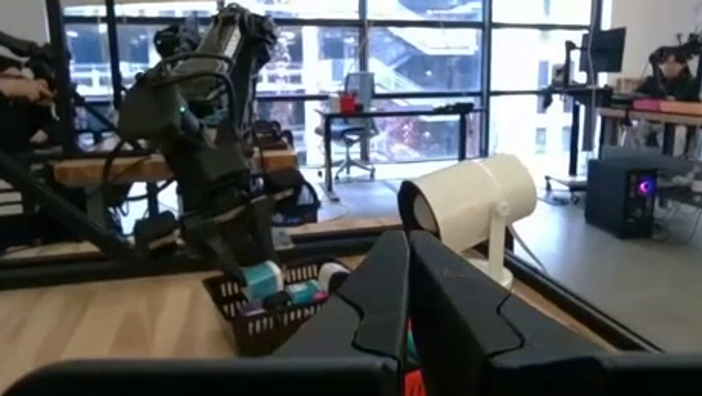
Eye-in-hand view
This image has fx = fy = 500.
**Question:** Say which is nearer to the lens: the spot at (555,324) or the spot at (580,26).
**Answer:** The spot at (555,324) is nearer.

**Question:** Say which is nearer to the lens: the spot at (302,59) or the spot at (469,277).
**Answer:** The spot at (469,277) is nearer.

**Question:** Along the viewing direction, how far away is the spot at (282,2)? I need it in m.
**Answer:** Estimated at 4.00 meters.

